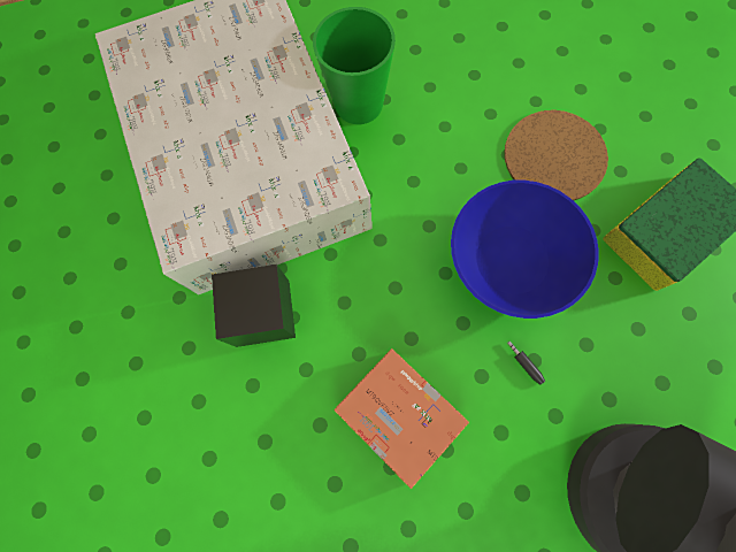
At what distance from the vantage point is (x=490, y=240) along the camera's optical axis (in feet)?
1.504

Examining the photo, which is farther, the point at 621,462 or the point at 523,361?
the point at 523,361

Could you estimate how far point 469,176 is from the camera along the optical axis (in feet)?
1.580

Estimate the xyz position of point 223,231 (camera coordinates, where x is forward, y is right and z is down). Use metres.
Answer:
(0.391, -0.120, -0.037)

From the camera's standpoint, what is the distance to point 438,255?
0.460 meters

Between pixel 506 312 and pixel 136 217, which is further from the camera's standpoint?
pixel 136 217

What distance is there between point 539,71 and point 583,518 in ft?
1.427

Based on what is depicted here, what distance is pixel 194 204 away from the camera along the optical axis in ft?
1.307

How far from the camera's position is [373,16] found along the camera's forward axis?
0.430 metres

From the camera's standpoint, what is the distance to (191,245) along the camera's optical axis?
15.30 inches

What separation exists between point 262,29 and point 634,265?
0.413 meters

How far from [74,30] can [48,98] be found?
9.1cm

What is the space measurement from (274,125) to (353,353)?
0.217 m

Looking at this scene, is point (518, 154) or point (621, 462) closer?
point (621, 462)

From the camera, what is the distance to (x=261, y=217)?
393 millimetres

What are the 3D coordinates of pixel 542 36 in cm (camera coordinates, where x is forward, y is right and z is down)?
(52.3, 19.3, -26.6)

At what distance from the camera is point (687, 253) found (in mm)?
413
